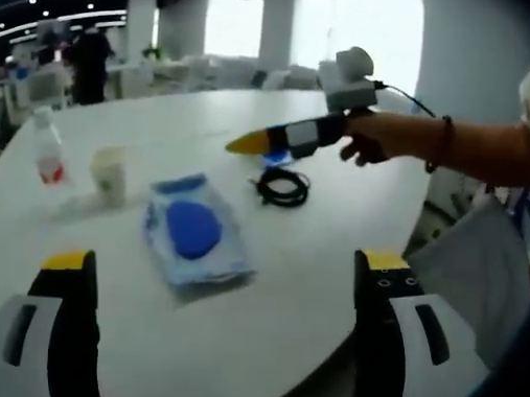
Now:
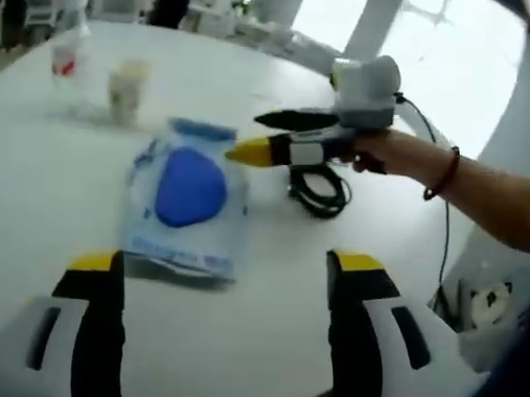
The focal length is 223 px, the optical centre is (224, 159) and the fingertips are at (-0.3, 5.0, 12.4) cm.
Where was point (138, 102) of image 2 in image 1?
[125, 181]
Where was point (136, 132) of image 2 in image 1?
[131, 205]
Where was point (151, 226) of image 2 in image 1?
[183, 263]
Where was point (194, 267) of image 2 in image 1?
[226, 273]
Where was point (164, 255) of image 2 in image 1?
[203, 275]
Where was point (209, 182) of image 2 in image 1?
[204, 218]
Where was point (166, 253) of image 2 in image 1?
[204, 274]
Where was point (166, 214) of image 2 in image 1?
[189, 251]
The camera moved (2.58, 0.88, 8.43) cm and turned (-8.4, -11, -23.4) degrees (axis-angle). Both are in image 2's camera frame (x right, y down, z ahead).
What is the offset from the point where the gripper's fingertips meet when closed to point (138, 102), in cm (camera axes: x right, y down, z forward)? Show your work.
In image 1: (125, 181)
Lens distortion: too large to triangulate
Depth ≈ 28.2 cm
Right of the camera ≈ -11.7 cm
Down from the camera ≈ -7.7 cm
Offset = (right, down, depth) − fingertips = (-11.7, -7.7, 28.2) − (-0.3, 5.0, 12.4) = (-11.4, -12.7, 15.8) cm
Between the fingers? no
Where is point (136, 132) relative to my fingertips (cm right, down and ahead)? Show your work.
In image 1: (131, 205)
Lens distortion: too large to triangulate
Depth ≈ 29.1 cm
Right of the camera ≈ -12.2 cm
Down from the camera ≈ -3.7 cm
Offset = (right, down, depth) − fingertips = (-12.2, -3.7, 29.1) − (-0.3, 5.0, 12.4) = (-11.9, -8.7, 16.7) cm
Between the fingers? no
